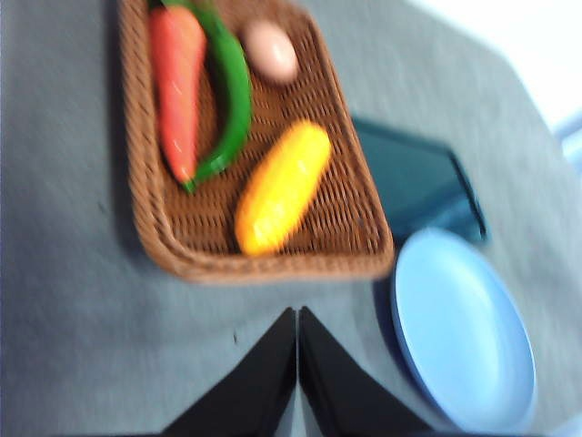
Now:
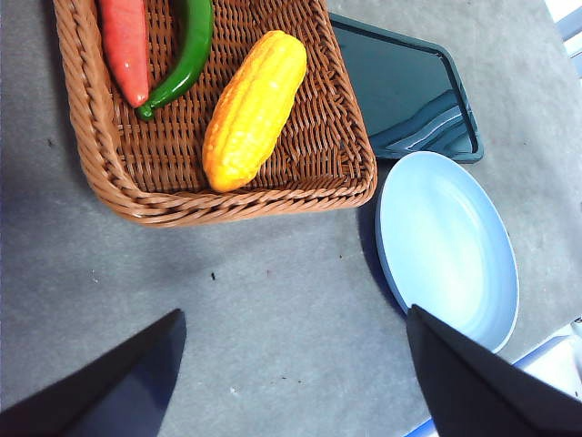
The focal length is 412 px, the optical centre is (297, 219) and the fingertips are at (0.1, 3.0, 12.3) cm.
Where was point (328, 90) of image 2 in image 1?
[348, 173]
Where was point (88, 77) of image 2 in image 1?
[148, 151]
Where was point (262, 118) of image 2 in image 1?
[290, 193]
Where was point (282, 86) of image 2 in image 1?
[307, 168]
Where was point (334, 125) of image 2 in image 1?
[352, 201]
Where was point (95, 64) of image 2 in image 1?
[154, 141]
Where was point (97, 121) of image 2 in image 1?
[152, 187]
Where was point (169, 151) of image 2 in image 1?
[204, 219]
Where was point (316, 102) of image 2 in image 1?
[337, 182]
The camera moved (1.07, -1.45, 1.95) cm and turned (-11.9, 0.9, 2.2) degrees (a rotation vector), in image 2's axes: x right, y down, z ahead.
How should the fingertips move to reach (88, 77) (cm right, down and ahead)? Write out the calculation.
Same point in image 1: (148, 151)
Lens distortion: small
Corrected for the turn = (148, 151) rotated by (11.9, -0.9, -2.2) degrees = (127, 64)
Parallax in x = 127 - 88 = 39 px
Pixels from centre = 127 - 297 = -170 px
Depth = (focal length * move right - pixels from centre * move ahead) / parallax = (412 * 1.07 - (-170) * 1.95) / 39 = (440.84 - (-331.5)) / 39 = 772.34 / 39 = 19.8 cm
Right of the camera = (x - centre x) * depth / focal length = (88 - 297) * 19.8 / 412 = -10.0 cm
Down from the camera = (y - centre y) * depth / focal length = (77 - 219) * 19.8 / 412 = -6.8 cm
From the fingertips = (right, down, depth) - fingertips = (-10.0, -6.8, 19.8) - (0.1, 3.0, 12.3) = (-10.1, -9.8, 7.5) cm
Between the fingers? no
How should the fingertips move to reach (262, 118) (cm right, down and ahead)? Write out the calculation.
Same point in image 1: (290, 193)
Lens distortion: small
Corrected for the turn = (290, 193) rotated by (11.9, -0.9, -2.2) degrees = (280, 105)
Parallax in x = 280 - 262 = 18 px
Pixels from centre = 280 - 297 = -17 px
Depth = (focal length * move right - pixels from centre * move ahead) / parallax = (412 * 1.07 - (-17) * 1.95) / 18 = (440.84 - (-33.15)) / 18 = 473.99 / 18 = 26.3 cm
Right of the camera = (x - centre x) * depth / focal length = (262 - 297) * 26.3 / 412 = -2.2 cm
Down from the camera = (y - centre y) * depth / focal length = (118 - 219) * 26.3 / 412 = -6.4 cm
From the fingertips = (right, down, depth) - fingertips = (-2.2, -6.4, 26.3) - (0.1, 3.0, 12.3) = (-2.3, -9.4, 14.0) cm
Between the fingers? no
